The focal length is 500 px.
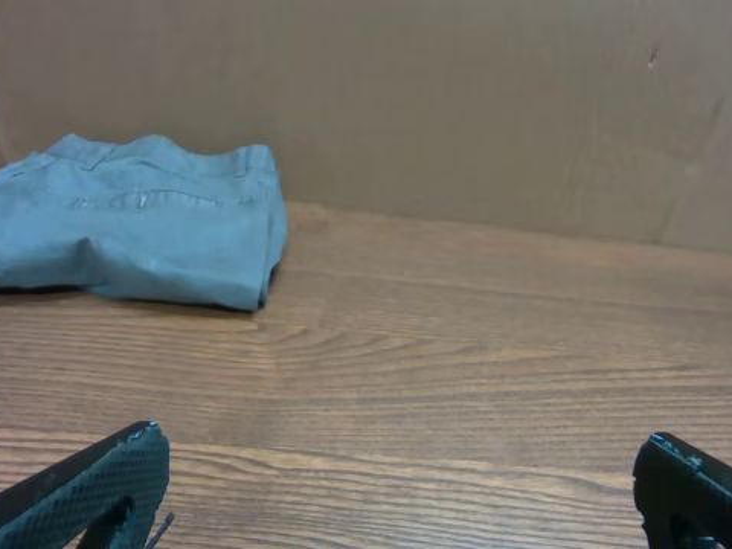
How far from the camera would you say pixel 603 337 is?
42.4cm

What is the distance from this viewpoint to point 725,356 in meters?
0.41

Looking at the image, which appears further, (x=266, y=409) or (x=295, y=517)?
(x=266, y=409)

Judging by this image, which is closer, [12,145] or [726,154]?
[726,154]

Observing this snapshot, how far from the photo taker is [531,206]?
599mm

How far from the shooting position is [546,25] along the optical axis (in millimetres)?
491

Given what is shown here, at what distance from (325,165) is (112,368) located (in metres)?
0.33

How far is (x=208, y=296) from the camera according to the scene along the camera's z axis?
393 mm

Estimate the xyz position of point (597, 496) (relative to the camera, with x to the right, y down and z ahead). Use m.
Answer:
(0.137, 0.131, 0.281)

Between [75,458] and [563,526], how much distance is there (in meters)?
0.26

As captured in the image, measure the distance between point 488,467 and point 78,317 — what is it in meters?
0.32

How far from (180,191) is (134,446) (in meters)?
0.43

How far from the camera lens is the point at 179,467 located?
28.0 cm

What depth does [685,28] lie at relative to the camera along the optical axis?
0.48 meters

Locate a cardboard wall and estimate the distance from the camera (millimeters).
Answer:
[526, 107], 536 millimeters

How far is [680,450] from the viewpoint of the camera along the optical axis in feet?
0.26

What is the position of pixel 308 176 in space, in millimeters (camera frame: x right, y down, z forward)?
(-66, -117, 596)
